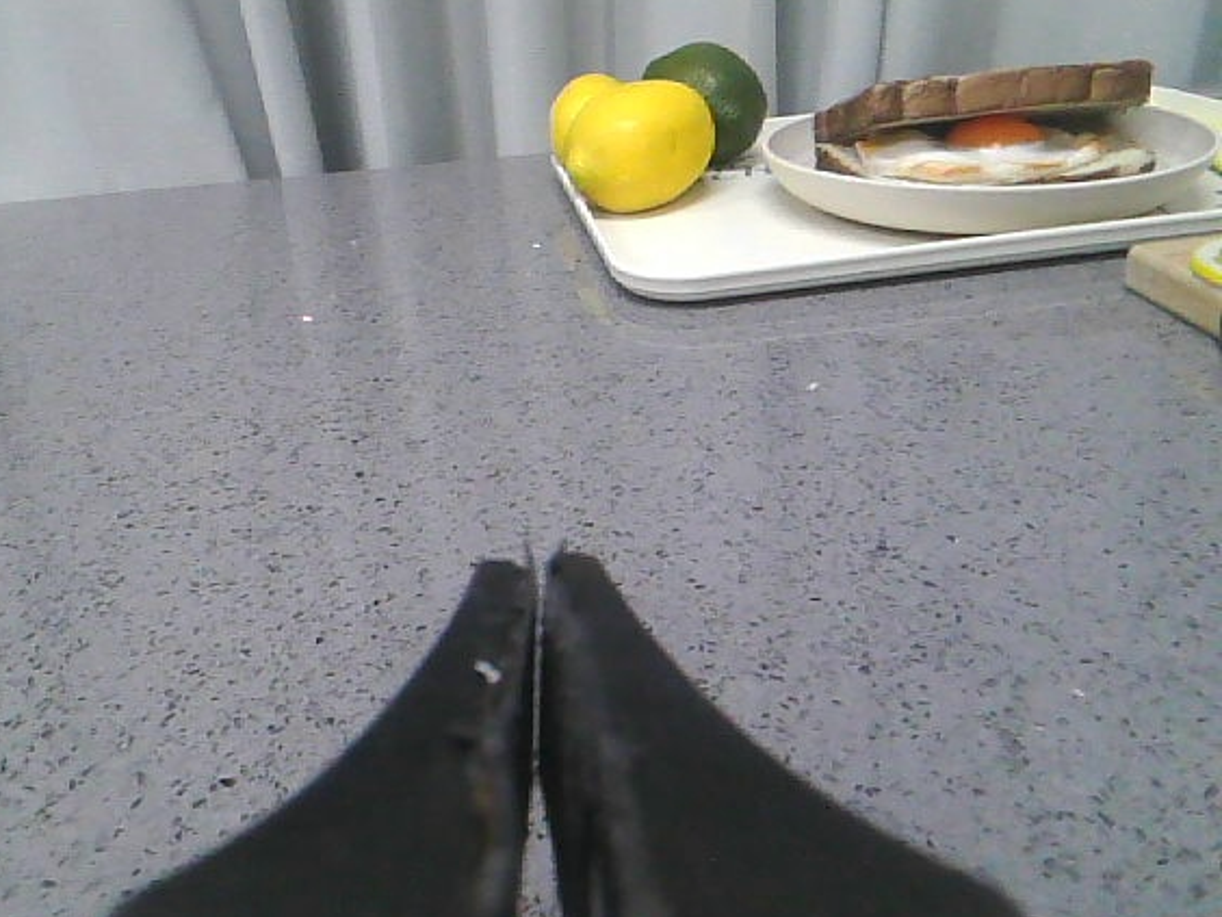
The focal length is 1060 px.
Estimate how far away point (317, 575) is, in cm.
27.2
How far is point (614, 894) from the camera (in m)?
0.069
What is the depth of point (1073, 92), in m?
0.476
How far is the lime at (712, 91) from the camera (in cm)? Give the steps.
Real size ≈ 6.8 cm
Opposite edges: (679, 48), (753, 144)
Size in pixels = √((753 − 679)² + (144 − 48)²) = 121 px
Distance = focal length × real size / size in pixels = 1060 × 6.8 / 121 = 59.6 cm
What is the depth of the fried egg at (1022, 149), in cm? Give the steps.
Real size ≈ 13.2 cm
Opposite edges: (854, 149), (1147, 149)
Size in pixels = 1147 − 854 = 293 px
Distance = focal length × real size / size in pixels = 1060 × 13.2 / 293 = 47.8 cm
